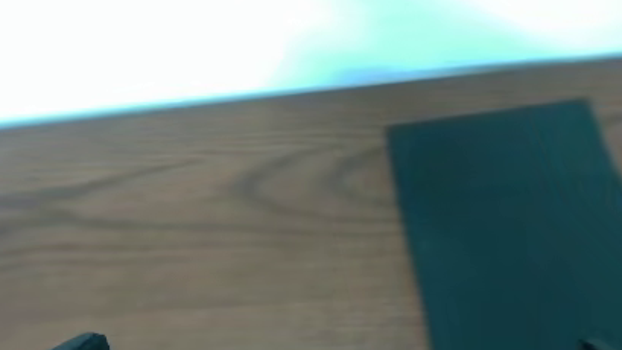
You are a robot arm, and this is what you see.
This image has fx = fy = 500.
Find the depth of point (x=165, y=111). Report lengths in centimetres. Answer: Maybe 52.6 centimeters.
Give me the range from the camera to point (x=377, y=204). Report lengths in centimetres. Answer: About 45.0 centimeters.
How far is point (x=165, y=111) to point (x=224, y=116), in centimetres? Answer: Around 6.5 centimeters, point to point.
How far is point (x=323, y=312) from me, looking through this camera, in centimetres? Answer: I'd say 41.6 centimeters.
